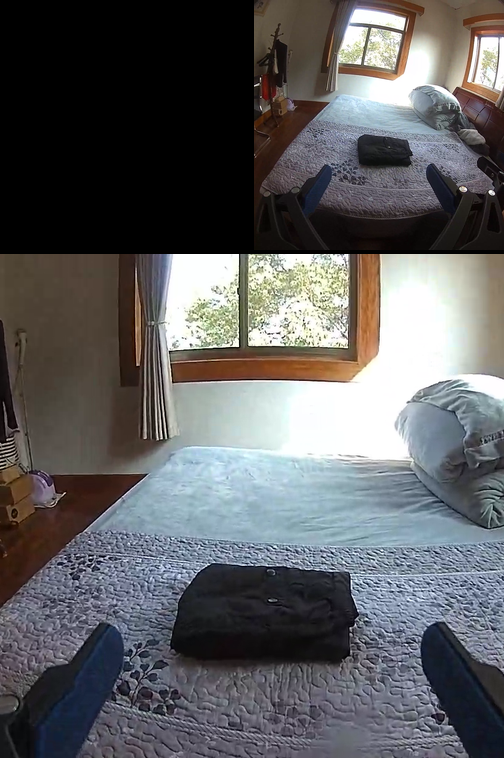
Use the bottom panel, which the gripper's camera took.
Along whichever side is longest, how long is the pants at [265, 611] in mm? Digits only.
339
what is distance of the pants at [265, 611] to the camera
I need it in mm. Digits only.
671
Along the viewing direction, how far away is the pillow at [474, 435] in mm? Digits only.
1093
